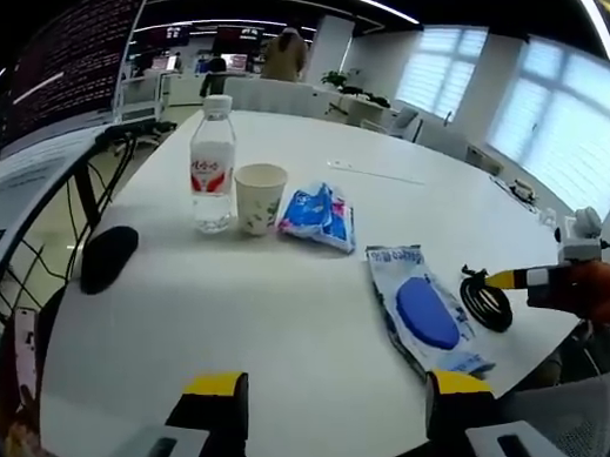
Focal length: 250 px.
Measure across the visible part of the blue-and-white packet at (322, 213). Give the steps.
True size ~ 10.6 cm
Edge pixels: (288, 204), (351, 222)
Apparent size = sqrt((351 - 288)**2 + (222 - 204)**2) = 66 px
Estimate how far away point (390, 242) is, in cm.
39.7
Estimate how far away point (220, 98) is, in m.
0.19
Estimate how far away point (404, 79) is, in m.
3.34
